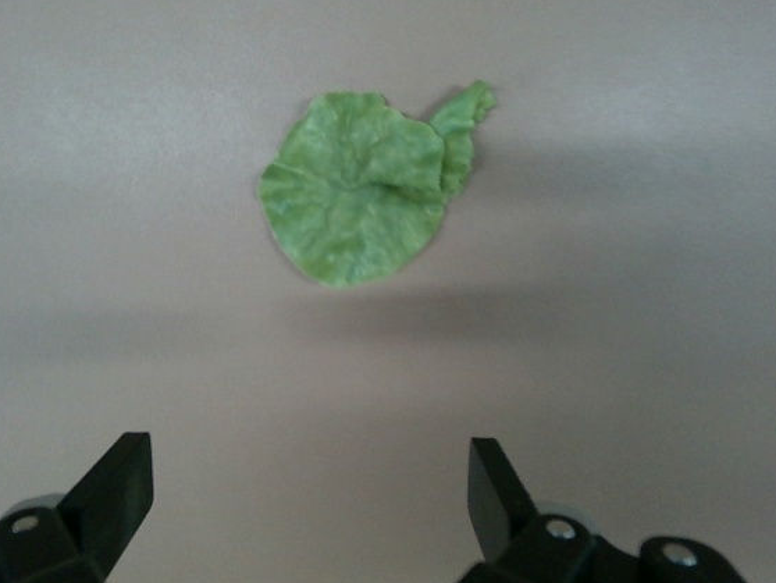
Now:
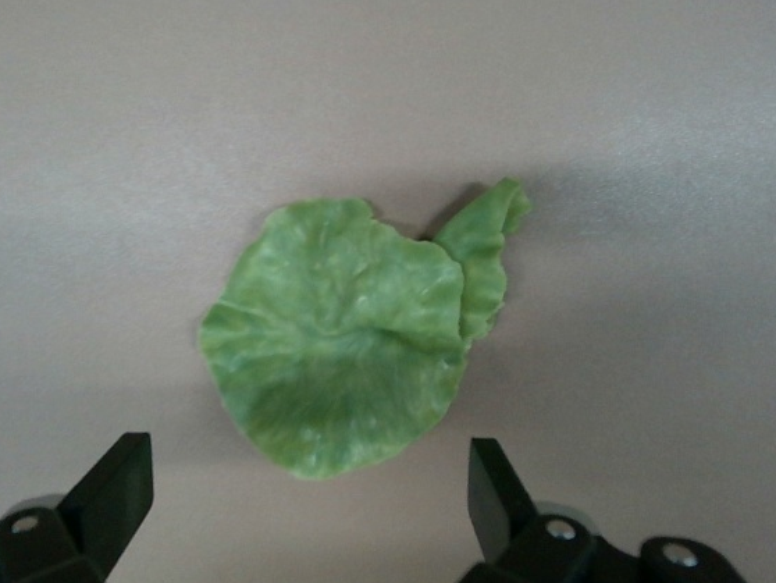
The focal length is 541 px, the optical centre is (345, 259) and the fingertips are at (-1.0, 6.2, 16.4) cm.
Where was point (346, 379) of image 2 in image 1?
[360, 220]
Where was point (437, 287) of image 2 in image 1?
[426, 154]
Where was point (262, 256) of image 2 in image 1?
[306, 129]
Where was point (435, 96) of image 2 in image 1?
[433, 21]
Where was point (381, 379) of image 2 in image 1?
[384, 220]
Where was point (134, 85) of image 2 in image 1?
[217, 2]
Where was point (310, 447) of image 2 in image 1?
[333, 266]
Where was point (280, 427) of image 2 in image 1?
[313, 252]
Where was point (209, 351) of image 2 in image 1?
[265, 197]
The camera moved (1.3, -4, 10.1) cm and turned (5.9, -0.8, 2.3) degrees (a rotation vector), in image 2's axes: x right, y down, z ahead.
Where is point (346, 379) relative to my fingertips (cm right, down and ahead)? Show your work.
In image 1: (360, 220)
Lens distortion: small
With the camera's turn undone = (360, 220) rotated by (-5.9, 0.8, -2.3) degrees = (367, 275)
Disparity in y = 275 - 379 = -104 px
Pixels from centre = 275 - 259 = 16 px
Depth = (focal length * move down - pixels from centre * move ahead) / disparity = (541 * (-4) - 16 * 10.1) / (-104) = (-2164 - 161.6) / (-104) = -2325.6 / (-104) = 22.4 cm
Right of the camera = (x - centre x) * depth / focal length = (346 - 345) * 22.4 / 541 = 0.0 cm
Down from the camera = (y - centre y) * depth / focal length = (379 - 259) * 22.4 / 541 = 5.0 cm
From the fingertips = (right, down, depth) - fingertips = (0.0, 5.0, 22.4) - (-1.0, 6.2, 16.4) = (1.0, -1.2, 6.0) cm
Would the fingertips close on that exact spot? no
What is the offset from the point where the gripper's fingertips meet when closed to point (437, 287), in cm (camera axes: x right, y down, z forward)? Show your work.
In image 1: (426, 154)
Lens distortion: small
With the camera's turn undone = (426, 154) rotated by (-5.9, 0.8, -2.3) degrees = (429, 207)
Disparity in y = 207 - 287 = -80 px
Pixels from centre = 207 - 259 = -52 px
Depth = (focal length * move down - pixels from centre * move ahead) / disparity = (541 * (-4) - (-52) * 10.1) / (-80) = (-2164 - (-525.2)) / (-80) = -1638.8 / (-80) = 20.5 cm
Right of the camera = (x - centre x) * depth / focal length = (437 - 345) * 20.5 / 541 = 3.5 cm
Down from the camera = (y - centre y) * depth / focal length = (287 - 259) * 20.5 / 541 = 1.1 cm
From the fingertips = (right, down, depth) - fingertips = (3.5, 1.1, 20.5) - (-1.0, 6.2, 16.4) = (4.5, -5.1, 4.1) cm
Would the fingertips close on that exact spot? no
